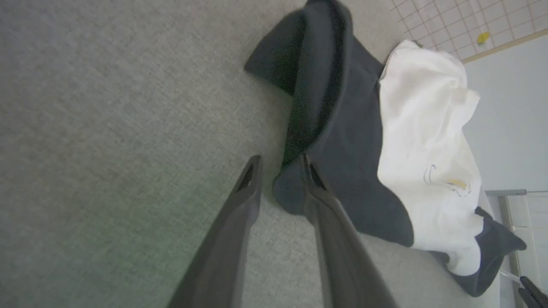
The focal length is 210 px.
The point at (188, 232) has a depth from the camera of 0.12 metres.
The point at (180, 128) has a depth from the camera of 0.12 metres.
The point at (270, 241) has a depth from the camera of 0.14 metres.
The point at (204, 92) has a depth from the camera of 0.13 metres.
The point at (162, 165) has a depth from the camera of 0.11 metres.
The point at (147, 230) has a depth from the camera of 0.11 metres.
